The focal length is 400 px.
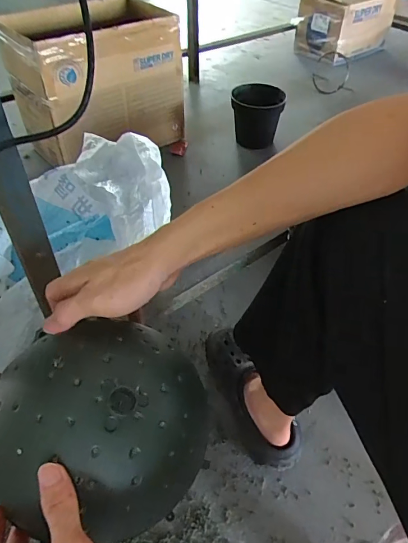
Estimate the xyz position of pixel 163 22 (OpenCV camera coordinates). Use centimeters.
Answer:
(-12.6, -79.2, 128.5)

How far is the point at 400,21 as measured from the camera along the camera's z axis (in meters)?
2.289

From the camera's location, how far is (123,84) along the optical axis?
131.1cm

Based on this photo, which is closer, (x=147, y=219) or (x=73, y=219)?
(x=147, y=219)

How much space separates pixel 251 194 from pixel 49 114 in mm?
1059

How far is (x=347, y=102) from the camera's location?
189.1 cm

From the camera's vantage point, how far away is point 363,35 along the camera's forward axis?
2261mm

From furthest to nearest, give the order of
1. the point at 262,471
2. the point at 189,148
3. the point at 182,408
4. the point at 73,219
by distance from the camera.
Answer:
the point at 189,148 > the point at 73,219 > the point at 262,471 > the point at 182,408

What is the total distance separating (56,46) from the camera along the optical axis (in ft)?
3.636

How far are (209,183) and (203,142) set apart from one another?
26.5 centimetres

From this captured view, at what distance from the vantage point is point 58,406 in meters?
0.314

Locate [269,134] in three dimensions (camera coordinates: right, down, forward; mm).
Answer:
(245, -513, 1492)

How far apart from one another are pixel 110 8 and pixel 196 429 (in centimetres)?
153.0

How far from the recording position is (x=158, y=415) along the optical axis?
0.330 m

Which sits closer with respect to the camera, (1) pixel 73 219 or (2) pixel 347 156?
(2) pixel 347 156

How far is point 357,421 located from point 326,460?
336mm

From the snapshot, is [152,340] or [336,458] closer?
[152,340]

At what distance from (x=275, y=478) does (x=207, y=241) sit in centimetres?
52.7

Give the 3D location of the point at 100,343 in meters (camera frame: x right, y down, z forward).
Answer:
(-0.089, 0.063, 0.354)

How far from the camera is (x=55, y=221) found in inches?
34.81

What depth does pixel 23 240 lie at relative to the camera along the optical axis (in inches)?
20.39

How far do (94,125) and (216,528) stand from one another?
3.896 feet

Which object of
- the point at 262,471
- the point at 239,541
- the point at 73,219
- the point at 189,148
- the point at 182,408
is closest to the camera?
the point at 182,408
